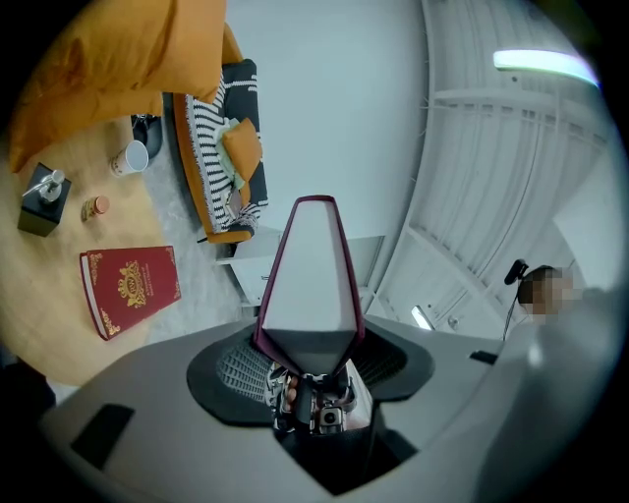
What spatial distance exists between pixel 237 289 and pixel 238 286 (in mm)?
60

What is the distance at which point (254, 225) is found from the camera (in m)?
1.272

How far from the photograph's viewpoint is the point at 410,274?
2364 millimetres

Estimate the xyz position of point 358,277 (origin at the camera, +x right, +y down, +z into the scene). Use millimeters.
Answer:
(992, 686, 3187)

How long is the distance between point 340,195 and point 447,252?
161.7 cm

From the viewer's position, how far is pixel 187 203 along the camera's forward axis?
103.1 centimetres

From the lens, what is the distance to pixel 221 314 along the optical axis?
1437 mm

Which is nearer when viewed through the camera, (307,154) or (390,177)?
(307,154)

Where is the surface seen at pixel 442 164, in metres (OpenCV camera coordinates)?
(1.746, -1.115, 1.471)

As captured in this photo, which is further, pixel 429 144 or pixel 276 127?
pixel 429 144

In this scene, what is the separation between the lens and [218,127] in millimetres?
823

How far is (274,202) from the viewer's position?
5.685ft

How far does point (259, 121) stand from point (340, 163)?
0.998 metres

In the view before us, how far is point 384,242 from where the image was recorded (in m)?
2.566

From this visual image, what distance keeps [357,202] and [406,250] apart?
135.1cm

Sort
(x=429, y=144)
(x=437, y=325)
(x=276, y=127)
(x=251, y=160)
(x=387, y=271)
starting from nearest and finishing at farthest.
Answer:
(x=251, y=160) < (x=276, y=127) < (x=429, y=144) < (x=437, y=325) < (x=387, y=271)

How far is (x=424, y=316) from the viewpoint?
1.712 metres
